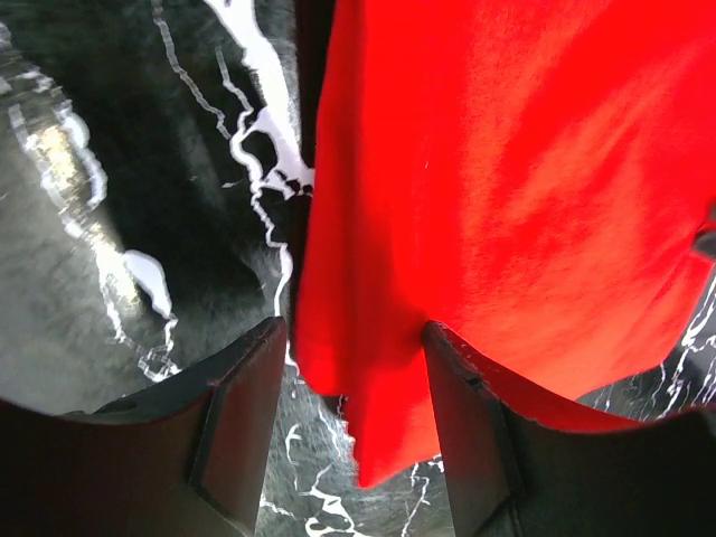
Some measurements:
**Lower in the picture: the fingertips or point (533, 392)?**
point (533, 392)

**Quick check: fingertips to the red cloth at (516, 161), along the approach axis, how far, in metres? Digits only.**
0.046

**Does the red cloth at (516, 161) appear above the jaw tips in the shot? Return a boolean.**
true

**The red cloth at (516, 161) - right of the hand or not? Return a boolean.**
true

